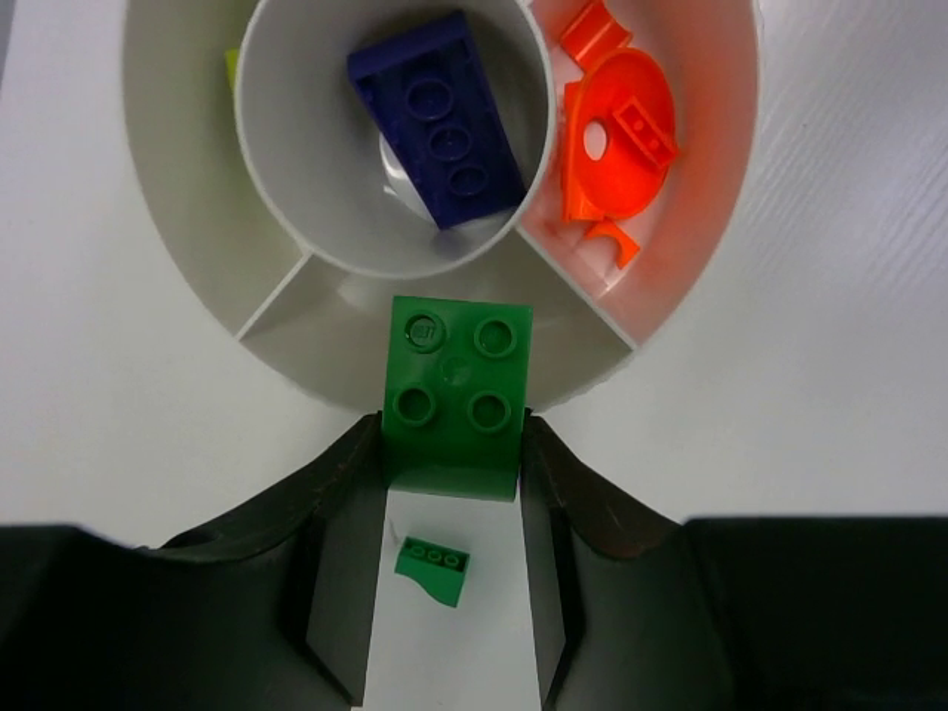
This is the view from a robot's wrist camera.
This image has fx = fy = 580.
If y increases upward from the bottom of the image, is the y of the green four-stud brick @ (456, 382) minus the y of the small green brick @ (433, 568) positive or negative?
positive
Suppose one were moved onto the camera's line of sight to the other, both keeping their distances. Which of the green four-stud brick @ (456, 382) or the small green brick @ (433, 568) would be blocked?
the small green brick
